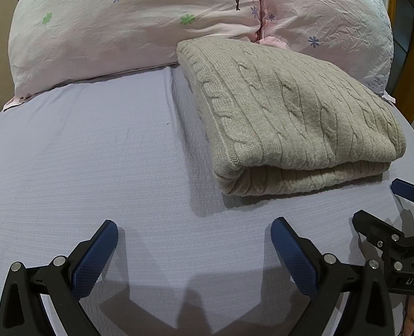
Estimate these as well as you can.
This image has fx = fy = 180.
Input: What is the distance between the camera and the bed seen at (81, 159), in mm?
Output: 140 mm
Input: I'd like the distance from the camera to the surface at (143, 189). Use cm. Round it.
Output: 12 cm
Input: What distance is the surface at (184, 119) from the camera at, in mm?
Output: 175 mm
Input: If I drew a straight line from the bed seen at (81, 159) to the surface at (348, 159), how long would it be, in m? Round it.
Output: 0.23 m
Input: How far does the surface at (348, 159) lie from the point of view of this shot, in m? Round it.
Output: 0.11 m
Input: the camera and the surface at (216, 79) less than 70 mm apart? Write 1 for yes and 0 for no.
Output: 0
